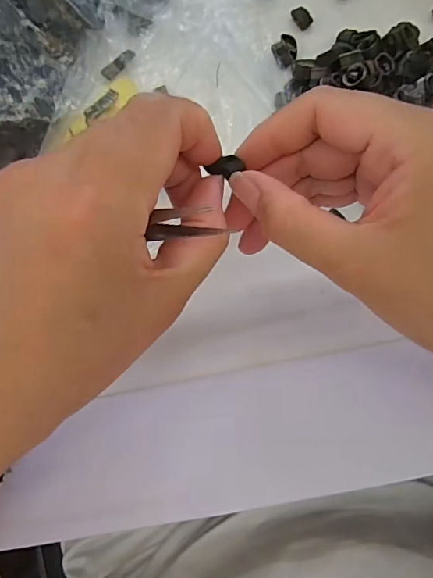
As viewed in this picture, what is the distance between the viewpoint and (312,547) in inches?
13.09

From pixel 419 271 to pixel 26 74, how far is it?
10.60 inches

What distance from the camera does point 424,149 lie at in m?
0.162

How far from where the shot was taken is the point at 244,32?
0.342 metres

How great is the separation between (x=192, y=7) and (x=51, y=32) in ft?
0.313

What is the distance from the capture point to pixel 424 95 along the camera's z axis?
279mm

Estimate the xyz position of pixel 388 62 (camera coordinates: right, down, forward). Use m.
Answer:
(0.119, -0.156, 0.306)

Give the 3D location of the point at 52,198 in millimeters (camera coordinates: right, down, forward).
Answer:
(-53, -30, 149)

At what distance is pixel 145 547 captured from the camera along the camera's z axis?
1.373 ft

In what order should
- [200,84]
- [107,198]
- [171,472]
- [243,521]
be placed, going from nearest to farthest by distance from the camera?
1. [107,198]
2. [171,472]
3. [200,84]
4. [243,521]

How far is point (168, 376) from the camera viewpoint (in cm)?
28.7

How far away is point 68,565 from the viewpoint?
45.6 centimetres

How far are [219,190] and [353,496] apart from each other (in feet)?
1.129

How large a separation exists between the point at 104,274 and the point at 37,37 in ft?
0.759

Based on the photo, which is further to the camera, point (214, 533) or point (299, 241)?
point (214, 533)

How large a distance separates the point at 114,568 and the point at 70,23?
437 mm

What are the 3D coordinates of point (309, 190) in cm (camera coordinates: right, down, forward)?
(4.7, -5.0, 22.7)

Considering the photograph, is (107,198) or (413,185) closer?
(107,198)

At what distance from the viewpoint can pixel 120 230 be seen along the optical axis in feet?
0.496

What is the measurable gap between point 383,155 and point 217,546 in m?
0.348

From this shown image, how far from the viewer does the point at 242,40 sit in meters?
0.341

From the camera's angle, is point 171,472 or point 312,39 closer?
point 171,472

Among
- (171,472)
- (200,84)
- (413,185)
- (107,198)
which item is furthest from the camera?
(200,84)
